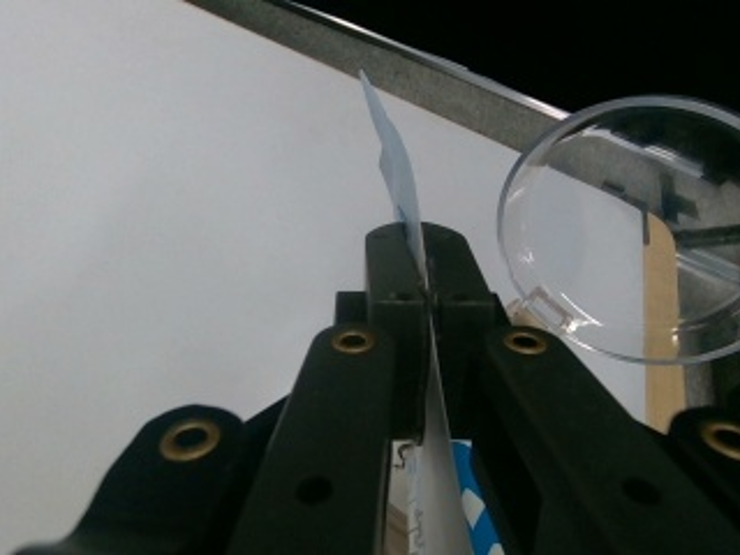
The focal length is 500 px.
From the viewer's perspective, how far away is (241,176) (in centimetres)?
29.4

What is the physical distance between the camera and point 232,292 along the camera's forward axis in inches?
10.11

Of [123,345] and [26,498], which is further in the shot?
[123,345]

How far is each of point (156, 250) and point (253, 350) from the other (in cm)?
7.3

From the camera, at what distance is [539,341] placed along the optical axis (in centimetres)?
7.9

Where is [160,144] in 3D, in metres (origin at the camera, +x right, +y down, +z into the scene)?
(-0.121, -0.077, 0.289)

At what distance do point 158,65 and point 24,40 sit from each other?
0.247 feet

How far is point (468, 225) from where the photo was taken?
12.80 inches

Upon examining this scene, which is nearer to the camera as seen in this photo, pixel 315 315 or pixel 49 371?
pixel 49 371

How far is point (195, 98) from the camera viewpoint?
31.4 centimetres

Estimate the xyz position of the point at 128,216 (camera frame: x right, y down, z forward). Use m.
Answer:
(-0.126, -0.032, 0.262)

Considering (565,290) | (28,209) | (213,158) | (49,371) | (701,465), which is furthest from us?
(565,290)

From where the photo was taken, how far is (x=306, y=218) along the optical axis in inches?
11.49

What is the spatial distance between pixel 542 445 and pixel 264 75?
1.103ft

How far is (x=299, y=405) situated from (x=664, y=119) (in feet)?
0.40

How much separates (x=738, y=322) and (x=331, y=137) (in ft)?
0.83

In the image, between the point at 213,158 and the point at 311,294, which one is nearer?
the point at 311,294

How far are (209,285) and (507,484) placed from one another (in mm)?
210

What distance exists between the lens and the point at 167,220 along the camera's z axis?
0.874 ft

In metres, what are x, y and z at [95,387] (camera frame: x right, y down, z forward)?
(-0.119, 0.048, 0.217)

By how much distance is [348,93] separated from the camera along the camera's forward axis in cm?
35.5

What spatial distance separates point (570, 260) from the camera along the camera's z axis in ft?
1.10

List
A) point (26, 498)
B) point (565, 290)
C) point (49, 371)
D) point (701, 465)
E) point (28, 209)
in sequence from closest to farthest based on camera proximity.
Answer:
point (701, 465) < point (26, 498) < point (49, 371) < point (28, 209) < point (565, 290)
